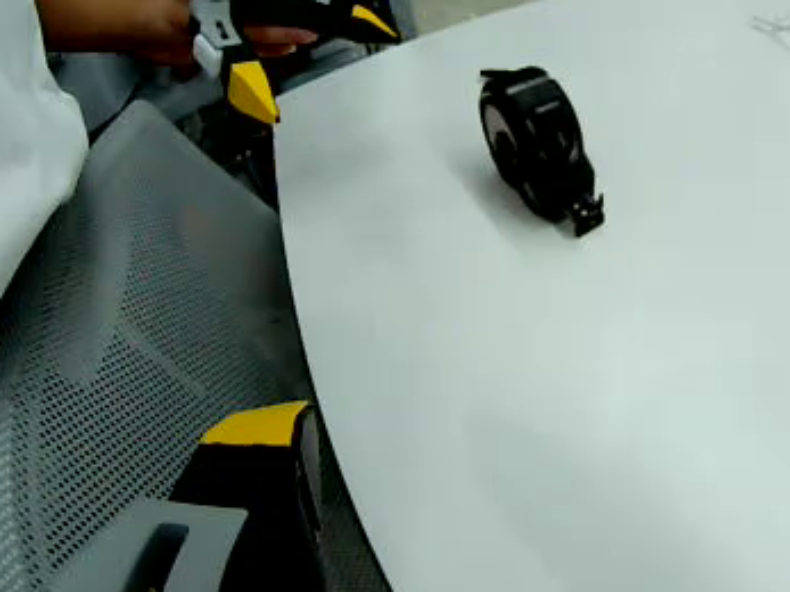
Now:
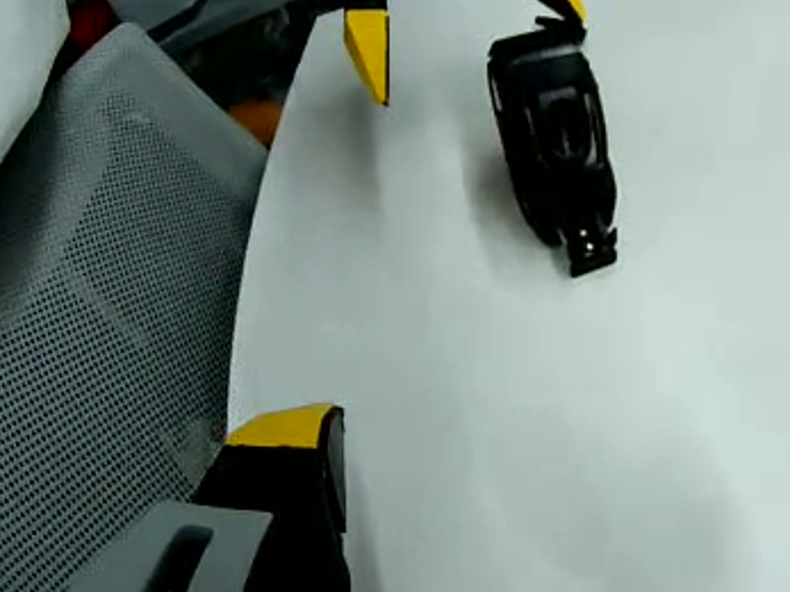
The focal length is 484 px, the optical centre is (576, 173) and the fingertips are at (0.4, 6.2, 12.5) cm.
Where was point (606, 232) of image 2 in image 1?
[594, 200]
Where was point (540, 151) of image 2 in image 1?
[541, 148]
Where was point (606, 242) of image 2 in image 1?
[596, 207]
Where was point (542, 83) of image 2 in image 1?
[536, 101]
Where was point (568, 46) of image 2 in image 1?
[541, 77]
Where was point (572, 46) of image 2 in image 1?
[544, 77]
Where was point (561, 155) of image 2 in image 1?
[558, 148]
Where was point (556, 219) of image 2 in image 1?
[558, 198]
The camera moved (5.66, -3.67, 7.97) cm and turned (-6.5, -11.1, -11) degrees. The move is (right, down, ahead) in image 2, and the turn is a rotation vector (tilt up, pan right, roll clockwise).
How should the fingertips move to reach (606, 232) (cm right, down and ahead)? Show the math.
Same point in image 1: (594, 200)
Lens distortion: small
Without the rotation = (594, 200) rotated by (6.5, 11.1, 11) degrees = (689, 157)
Parallax in x = 689 - 606 = 83 px
Pixels from centre = 689 - 576 = 113 px
Depth = (focal length * move right - pixels from centre * move ahead) / parallax = (484 * 5.66 - 113 * 7.97) / 83 = (2739.44 - 900.61) / 83 = 1838.83 / 83 = 22.2 cm
Right of the camera = (x - centre x) * depth / focal length = (606 - 576) * 22.2 / 484 = 1.4 cm
Down from the camera = (y - centre y) * depth / focal length = (232 - 173) * 22.2 / 484 = 2.7 cm
From the fingertips = (right, down, depth) - fingertips = (1.4, 2.7, 22.2) - (0.4, 6.2, 12.5) = (1.0, -3.5, 9.7) cm
Would the fingertips close on that exact spot? no
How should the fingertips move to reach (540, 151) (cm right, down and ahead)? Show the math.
Same point in image 1: (541, 148)
Lens distortion: small
Without the rotation = (541, 148) rotated by (6.5, 11.1, 11) degrees = (646, 95)
Parallax in x = 646 - 540 = 106 px
Pixels from centre = 646 - 576 = 70 px
Depth = (focal length * move right - pixels from centre * move ahead) / parallax = (484 * 5.66 - 70 * 7.97) / 106 = (2739.44 - 557.9) / 106 = 2181.54 / 106 = 20.6 cm
Right of the camera = (x - centre x) * depth / focal length = (540 - 576) * 20.6 / 484 = -1.5 cm
Down from the camera = (y - centre y) * depth / focal length = (151 - 173) * 20.6 / 484 = -0.9 cm
From the fingertips = (right, down, depth) - fingertips = (-1.5, -0.9, 20.6) - (0.4, 6.2, 12.5) = (-1.9, -7.1, 8.1) cm
Would the fingertips close on that exact spot? no
